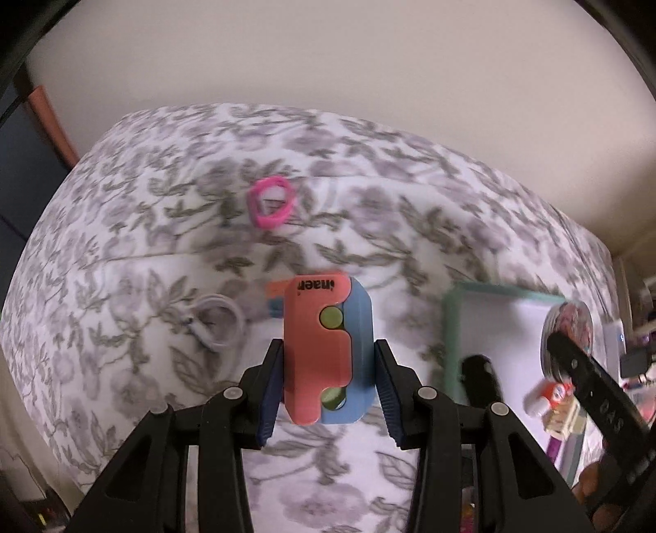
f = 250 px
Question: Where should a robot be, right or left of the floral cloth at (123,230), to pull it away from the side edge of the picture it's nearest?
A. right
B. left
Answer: A

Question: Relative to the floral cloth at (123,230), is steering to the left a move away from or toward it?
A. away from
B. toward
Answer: B

